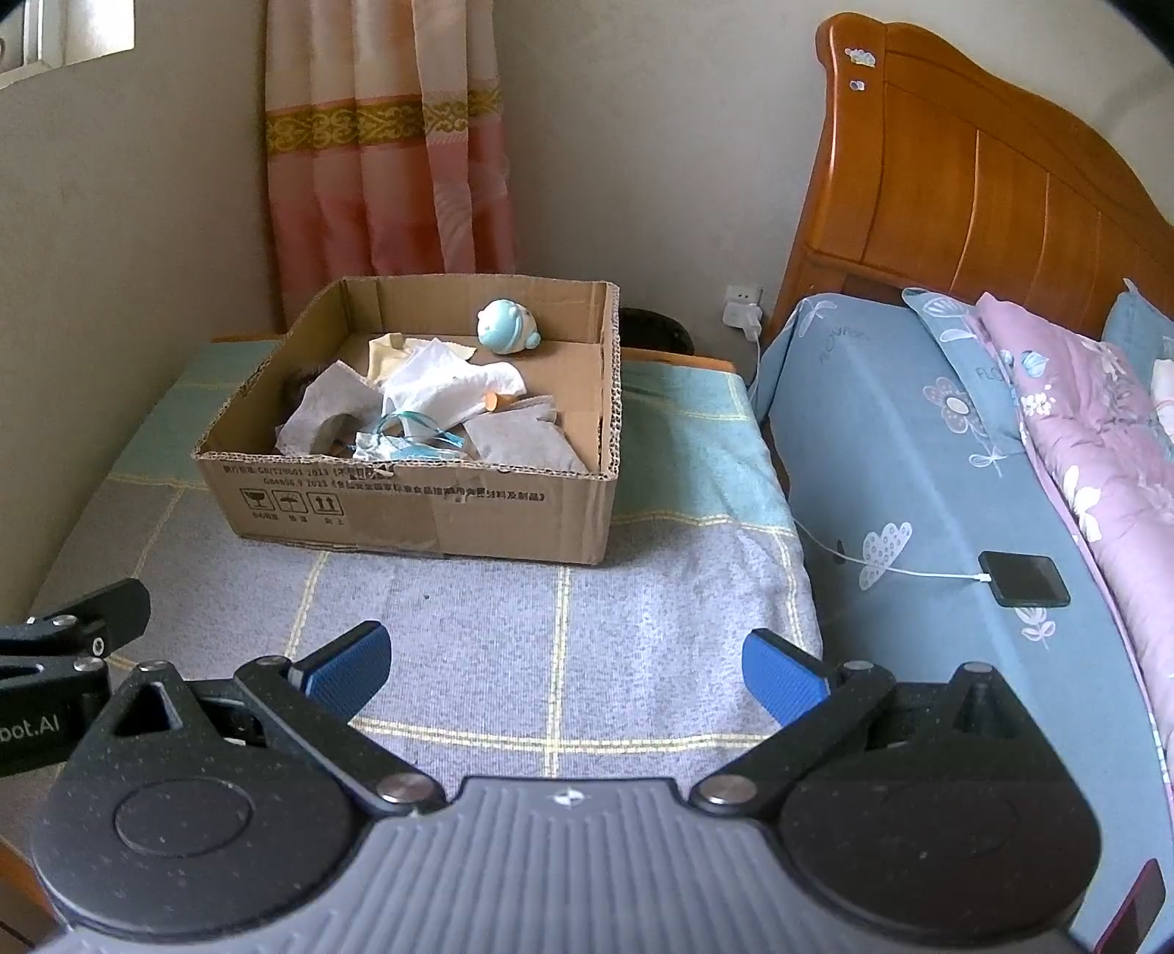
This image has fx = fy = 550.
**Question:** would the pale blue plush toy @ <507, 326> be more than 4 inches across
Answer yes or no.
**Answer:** No.

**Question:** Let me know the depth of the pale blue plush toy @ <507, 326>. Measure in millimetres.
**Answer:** 435 millimetres.

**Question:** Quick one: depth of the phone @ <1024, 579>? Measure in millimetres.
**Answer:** 487 millimetres.

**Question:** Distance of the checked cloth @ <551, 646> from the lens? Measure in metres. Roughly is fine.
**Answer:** 0.30 metres.

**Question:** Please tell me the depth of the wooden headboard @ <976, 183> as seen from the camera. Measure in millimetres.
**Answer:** 754 millimetres.

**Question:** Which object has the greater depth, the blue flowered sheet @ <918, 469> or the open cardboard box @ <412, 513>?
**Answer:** The blue flowered sheet.

